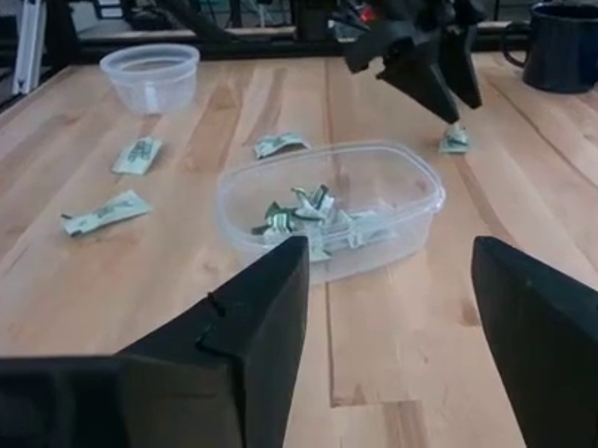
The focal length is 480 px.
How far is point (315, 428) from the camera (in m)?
0.223
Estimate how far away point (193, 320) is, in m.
0.066
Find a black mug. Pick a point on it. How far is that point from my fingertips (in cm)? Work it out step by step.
Where the fingertips would meet: at (404, 261), depth ~ 10.9 cm
Black mug: at (570, 27), depth ~ 54.6 cm
Forward = object depth - fingertip depth = 54.6 - 10.9 = 43.7 cm
Right of the fingertips ~ 23.4 cm
Down from the fingertips ~ -19.4 cm
Distance = sqrt(forward**2 + right**2 + down**2) = sqrt(43.7**2 + 23.4**2 + (-19.4)**2) = 53.2 cm
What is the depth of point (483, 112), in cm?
53.0
